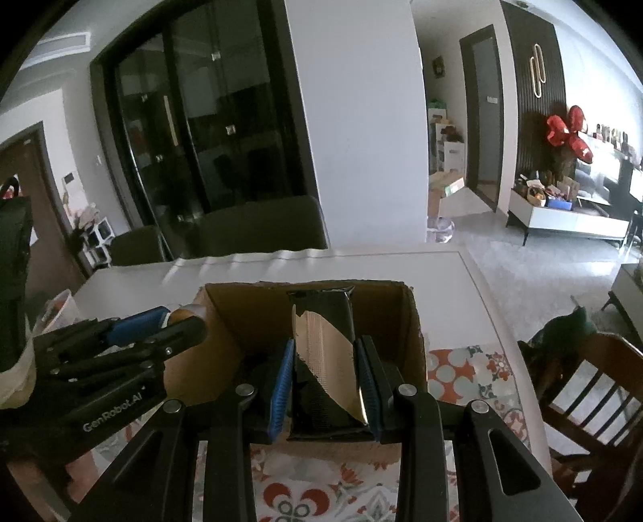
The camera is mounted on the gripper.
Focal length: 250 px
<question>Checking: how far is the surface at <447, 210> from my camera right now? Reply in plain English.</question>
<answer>Around 224.8 cm.</answer>
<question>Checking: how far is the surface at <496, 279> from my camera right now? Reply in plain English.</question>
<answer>Around 138.6 cm.</answer>
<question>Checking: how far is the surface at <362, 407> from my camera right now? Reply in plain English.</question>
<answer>Around 9.1 cm.</answer>
